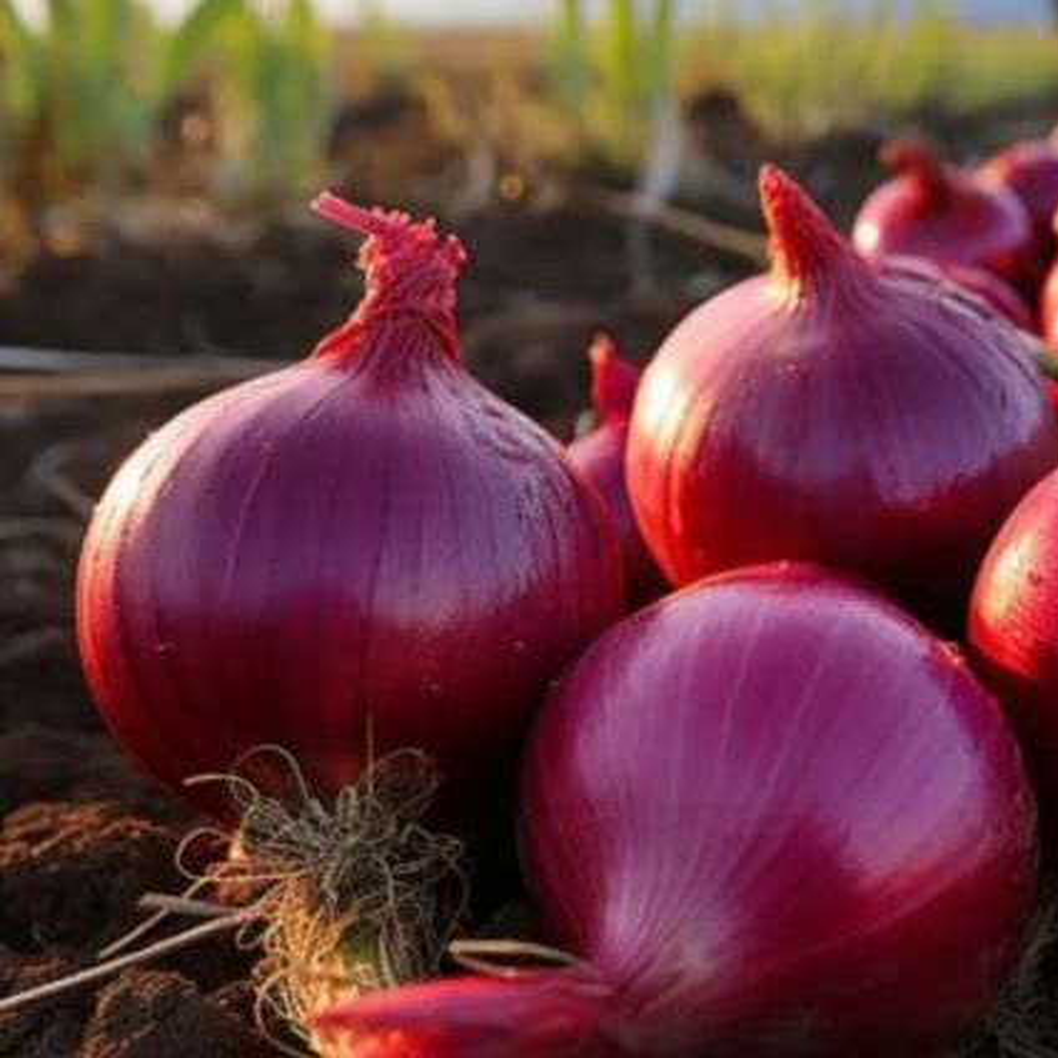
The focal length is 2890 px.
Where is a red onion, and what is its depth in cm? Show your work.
Position in the image: (348, 615)
Edge pixels: (295, 1019), (400, 218)
Apparent size = √((400 − 295)² + (1019 − 218)²) = 808 px
True size ≈ 11.8 cm
Depth = focal length × true size ÷ apparent size = 2890 × 11.8 ÷ 808 = 42.2 cm
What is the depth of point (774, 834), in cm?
38.3
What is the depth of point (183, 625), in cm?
41.7
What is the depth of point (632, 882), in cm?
38.5
